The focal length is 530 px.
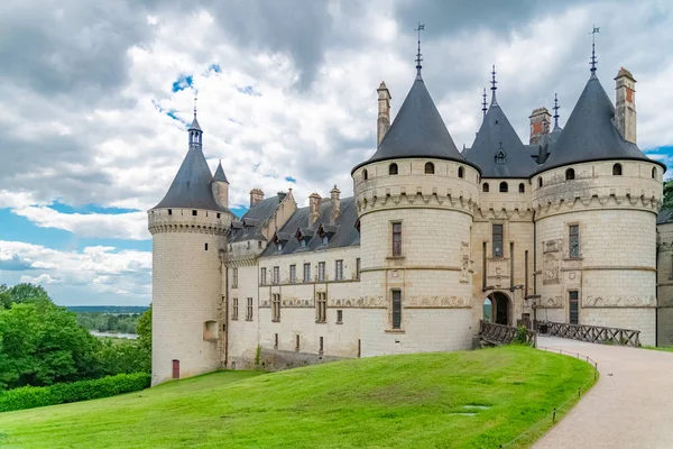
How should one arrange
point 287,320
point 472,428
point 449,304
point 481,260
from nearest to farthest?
point 472,428 < point 449,304 < point 481,260 < point 287,320

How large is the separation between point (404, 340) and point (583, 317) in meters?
9.22

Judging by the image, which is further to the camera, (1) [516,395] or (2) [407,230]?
(2) [407,230]

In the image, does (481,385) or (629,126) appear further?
(629,126)

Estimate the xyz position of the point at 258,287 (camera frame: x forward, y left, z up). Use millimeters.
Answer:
(41688, 6129, -4983)

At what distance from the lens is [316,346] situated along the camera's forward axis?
35.7 meters

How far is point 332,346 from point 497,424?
2390 cm

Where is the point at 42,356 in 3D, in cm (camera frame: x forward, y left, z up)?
(4266, 2369, -1060)

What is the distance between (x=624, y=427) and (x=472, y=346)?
1616 cm

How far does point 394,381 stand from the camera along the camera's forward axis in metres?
16.2

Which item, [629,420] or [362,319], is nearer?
[629,420]

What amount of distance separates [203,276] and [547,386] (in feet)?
111

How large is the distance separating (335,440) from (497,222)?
72.3 feet

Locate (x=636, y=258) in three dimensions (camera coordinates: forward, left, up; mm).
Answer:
(26172, -14810, -1689)

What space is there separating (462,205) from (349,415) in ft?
51.0

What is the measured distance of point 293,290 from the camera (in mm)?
38219

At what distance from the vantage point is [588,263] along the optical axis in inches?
1043

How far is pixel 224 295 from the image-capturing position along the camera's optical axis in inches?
1751

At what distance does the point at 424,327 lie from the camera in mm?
24688

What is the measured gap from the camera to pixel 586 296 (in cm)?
2638

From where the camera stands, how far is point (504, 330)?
82.3 ft

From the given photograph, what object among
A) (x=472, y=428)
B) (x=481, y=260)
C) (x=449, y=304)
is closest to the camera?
(x=472, y=428)

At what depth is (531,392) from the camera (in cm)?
1339
